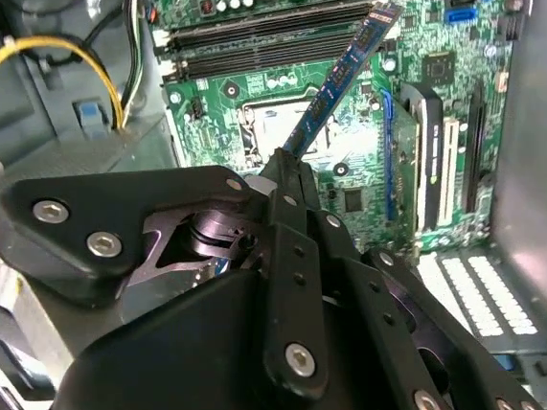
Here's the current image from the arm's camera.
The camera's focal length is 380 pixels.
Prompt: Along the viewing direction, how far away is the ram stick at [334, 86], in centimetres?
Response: 17.8

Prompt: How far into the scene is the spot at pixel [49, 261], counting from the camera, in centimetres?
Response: 6.7

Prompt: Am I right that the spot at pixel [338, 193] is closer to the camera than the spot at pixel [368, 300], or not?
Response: No.

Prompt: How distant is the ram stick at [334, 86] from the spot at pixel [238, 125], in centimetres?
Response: 12.9

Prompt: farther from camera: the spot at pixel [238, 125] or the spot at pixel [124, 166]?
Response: spot at pixel [238, 125]

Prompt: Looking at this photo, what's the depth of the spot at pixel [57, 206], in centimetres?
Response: 7.5

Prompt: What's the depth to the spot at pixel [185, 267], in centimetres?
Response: 11.0

